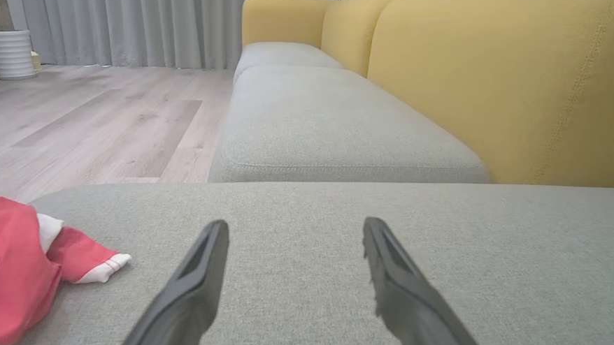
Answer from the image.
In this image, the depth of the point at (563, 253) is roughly 0.34 m.
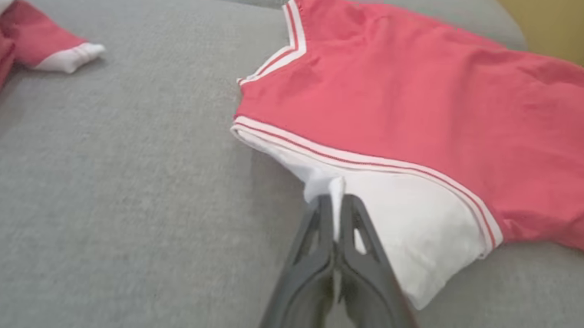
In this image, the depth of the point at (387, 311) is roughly 0.07 m.
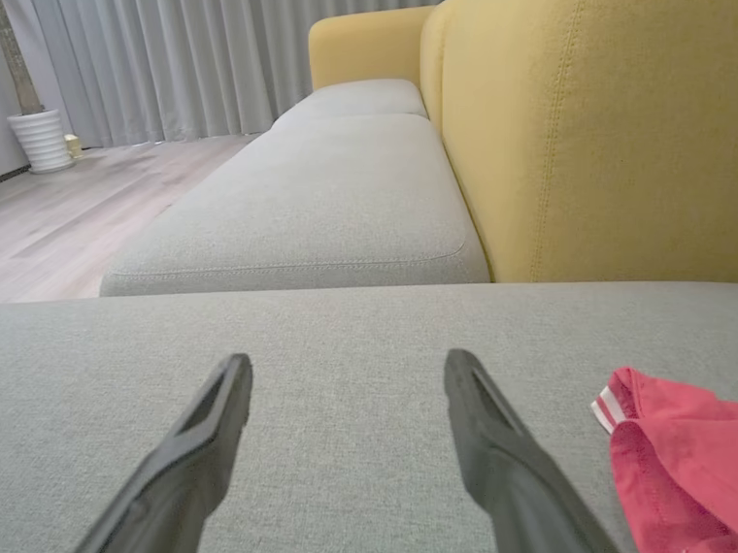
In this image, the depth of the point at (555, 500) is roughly 0.07 m.
